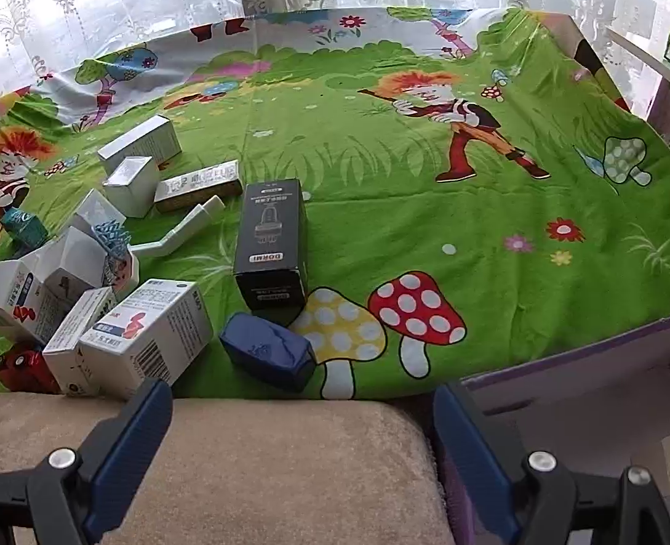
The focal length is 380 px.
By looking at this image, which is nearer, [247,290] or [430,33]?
[247,290]

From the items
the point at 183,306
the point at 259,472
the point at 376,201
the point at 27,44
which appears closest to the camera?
the point at 259,472

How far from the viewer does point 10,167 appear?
1.274 feet

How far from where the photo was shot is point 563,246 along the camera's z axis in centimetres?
25.5

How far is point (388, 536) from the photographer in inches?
4.66

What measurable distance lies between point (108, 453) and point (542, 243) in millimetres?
292

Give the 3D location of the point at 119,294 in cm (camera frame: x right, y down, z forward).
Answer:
(-15.0, 1.5, 23.5)

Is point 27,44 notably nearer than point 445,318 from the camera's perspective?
No

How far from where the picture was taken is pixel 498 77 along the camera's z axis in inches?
16.00

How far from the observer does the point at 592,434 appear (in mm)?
226

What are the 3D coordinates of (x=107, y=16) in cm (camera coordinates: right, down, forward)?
(-41.2, -48.7, 49.3)

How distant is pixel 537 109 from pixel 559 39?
0.114 metres

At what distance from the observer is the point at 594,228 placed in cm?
26.2

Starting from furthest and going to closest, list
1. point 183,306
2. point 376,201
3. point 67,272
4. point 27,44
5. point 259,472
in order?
point 27,44 > point 376,201 > point 67,272 > point 183,306 > point 259,472

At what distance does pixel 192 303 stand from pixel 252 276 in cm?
3.8

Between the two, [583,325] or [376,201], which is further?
[376,201]

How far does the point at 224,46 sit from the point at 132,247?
1.551 ft

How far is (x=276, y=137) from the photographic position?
37.2 cm

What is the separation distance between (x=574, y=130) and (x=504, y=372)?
0.313m

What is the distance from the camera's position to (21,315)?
0.615 feet

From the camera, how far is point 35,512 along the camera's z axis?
0.141 ft

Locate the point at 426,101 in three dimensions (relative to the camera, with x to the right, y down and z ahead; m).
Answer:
(0.111, -0.202, 0.409)

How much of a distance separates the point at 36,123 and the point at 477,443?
69.1 cm
